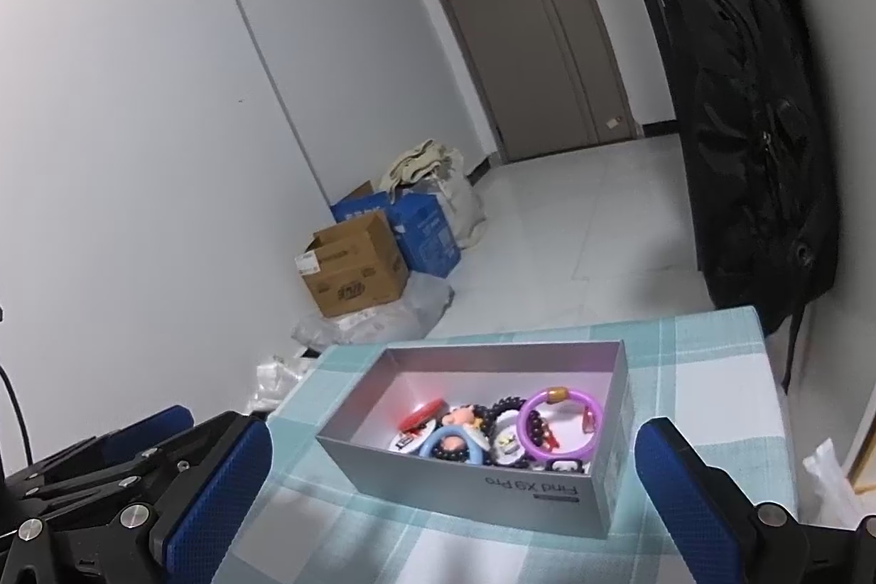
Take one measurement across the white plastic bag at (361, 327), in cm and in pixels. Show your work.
Physical span ≈ 46.3 cm
Edge pixels: (312, 348), (452, 290)
Span in pixels = √((452 - 312)² + (348 - 290)²) = 152 px
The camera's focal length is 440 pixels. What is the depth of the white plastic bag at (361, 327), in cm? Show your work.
Depth = focal length × physical span / span in pixels = 440 × 46.3 / 152 = 134.0 cm
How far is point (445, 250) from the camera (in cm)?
156.8
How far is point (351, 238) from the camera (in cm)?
118.3
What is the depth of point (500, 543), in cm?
22.3
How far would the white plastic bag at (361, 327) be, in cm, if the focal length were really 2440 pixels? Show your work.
Depth = focal length × physical span / span in pixels = 2440 × 46.3 / 152 = 743.2 cm
